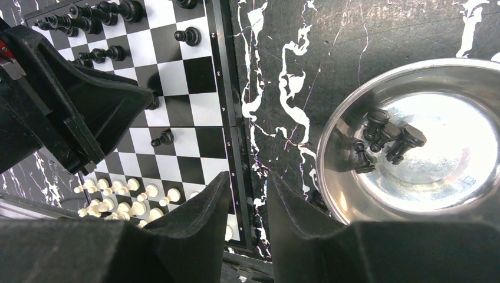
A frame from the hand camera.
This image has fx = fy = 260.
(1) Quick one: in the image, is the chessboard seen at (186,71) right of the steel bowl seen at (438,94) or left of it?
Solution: Left
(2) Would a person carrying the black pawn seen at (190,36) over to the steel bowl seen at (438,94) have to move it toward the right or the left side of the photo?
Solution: Right
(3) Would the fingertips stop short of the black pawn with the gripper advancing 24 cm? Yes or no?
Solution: No
